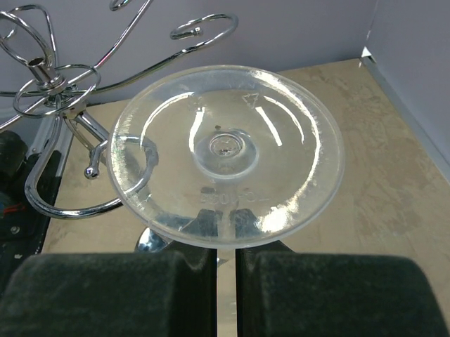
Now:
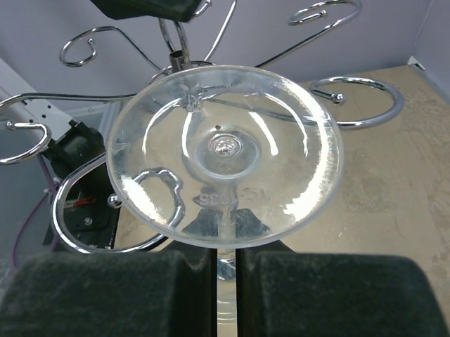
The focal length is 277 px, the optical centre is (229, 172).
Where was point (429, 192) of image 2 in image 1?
[356, 196]
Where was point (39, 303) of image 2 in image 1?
on the gripper
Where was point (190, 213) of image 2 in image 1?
moved
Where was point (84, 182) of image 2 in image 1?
[9, 190]
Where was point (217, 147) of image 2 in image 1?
moved
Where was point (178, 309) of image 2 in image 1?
on the gripper
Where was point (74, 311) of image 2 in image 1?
on the gripper
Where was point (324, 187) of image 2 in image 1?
moved
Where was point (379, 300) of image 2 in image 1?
on the gripper
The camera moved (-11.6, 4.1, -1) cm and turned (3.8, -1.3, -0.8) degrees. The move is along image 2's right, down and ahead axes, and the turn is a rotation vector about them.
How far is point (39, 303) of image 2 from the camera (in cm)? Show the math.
Same point in image 1: it moves with the camera, so can't triangulate
Depth ~ 3.1 cm
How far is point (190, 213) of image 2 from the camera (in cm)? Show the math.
Same point in image 1: it moved, so can't triangulate
Depth ~ 7.1 cm
